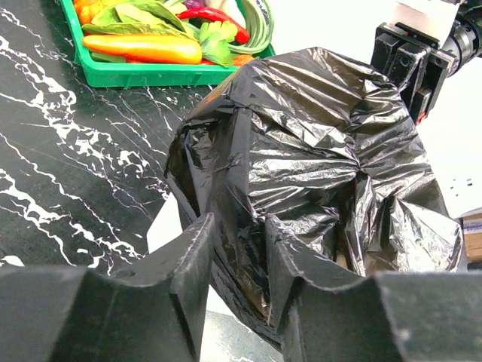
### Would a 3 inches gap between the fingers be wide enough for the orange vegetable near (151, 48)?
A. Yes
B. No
A. Yes

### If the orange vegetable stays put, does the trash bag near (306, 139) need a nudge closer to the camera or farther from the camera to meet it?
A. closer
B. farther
B. farther

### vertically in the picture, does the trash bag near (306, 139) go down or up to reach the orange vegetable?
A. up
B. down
A. up

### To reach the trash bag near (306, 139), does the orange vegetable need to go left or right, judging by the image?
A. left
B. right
B. right

